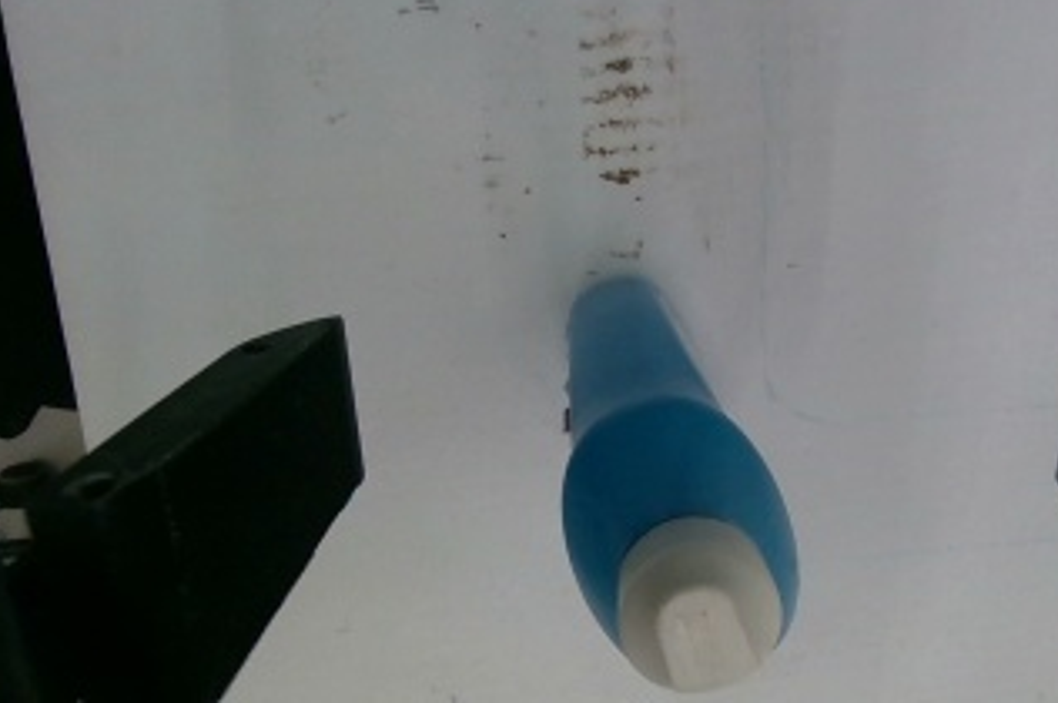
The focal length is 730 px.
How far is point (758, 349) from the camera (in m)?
0.330
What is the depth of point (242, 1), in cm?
28.5
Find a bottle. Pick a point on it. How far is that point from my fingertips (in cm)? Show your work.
Where the fingertips would meet: at (696, 343), depth ≈ 11.2 cm
Bottle: at (667, 470), depth ≈ 15.9 cm
Forward = object depth − fingertip depth = 15.9 − 11.2 = 4.7 cm
Right of the fingertips ≈ -0.2 cm
Down from the fingertips ≈ 3.0 cm
Distance = √(forward² + right² + down²) = √(4.7² + (-0.2)² + 3.0²) = 5.6 cm
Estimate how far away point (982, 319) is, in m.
0.335
